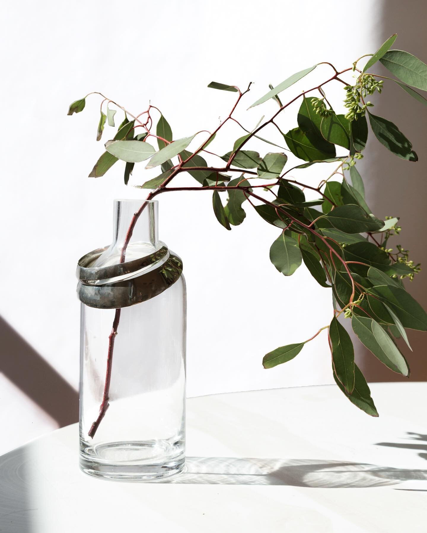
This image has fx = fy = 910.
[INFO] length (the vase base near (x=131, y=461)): 10 centimeters.
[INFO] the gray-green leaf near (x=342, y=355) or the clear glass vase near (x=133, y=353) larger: The clear glass vase.
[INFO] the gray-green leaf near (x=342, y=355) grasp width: 2 centimeters.
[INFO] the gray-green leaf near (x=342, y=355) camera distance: 81 centimeters.
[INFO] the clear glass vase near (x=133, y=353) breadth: 10 centimeters.
